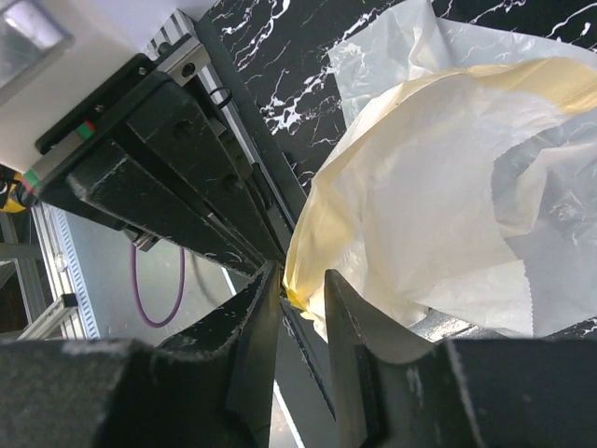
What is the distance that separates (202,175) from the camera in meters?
0.144

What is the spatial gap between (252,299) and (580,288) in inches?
13.62

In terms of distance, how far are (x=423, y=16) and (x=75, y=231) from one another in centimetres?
74.2

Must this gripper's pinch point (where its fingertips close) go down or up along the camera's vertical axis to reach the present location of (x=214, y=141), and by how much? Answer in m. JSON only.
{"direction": "up", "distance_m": 0.053}

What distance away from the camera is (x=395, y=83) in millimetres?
422

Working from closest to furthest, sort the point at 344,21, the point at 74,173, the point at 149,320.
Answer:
the point at 74,173 < the point at 344,21 < the point at 149,320

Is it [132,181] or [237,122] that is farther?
[237,122]

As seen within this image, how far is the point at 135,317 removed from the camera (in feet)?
2.086

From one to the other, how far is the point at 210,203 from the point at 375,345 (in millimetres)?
101

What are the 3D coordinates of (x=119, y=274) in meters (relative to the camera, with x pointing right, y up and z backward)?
(-0.335, -0.086, -0.667)

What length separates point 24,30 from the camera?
0.256 ft

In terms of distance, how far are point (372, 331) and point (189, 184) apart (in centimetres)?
9.4

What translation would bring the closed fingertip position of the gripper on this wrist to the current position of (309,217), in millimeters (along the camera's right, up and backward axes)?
(5, 24, -12)

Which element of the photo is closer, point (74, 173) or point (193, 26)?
point (74, 173)

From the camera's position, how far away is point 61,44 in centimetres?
8.3

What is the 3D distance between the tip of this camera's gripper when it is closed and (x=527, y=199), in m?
0.300

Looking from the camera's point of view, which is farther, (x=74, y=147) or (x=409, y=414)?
(x=74, y=147)

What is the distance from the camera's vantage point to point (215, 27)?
0.580 m

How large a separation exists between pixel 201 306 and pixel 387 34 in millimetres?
451

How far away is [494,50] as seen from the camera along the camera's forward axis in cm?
37.1

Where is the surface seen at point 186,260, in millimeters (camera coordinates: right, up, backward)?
(-185, -52, -581)

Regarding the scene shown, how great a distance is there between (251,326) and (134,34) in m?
0.715

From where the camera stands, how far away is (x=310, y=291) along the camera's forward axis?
17.7 centimetres

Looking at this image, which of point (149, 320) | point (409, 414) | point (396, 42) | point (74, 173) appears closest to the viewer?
point (409, 414)

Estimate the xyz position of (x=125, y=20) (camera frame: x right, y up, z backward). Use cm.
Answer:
(-29.7, 34.9, -60.6)

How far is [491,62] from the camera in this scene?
0.372 meters

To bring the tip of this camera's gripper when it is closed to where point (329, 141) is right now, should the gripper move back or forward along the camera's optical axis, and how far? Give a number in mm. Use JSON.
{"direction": "forward", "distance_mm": 313}
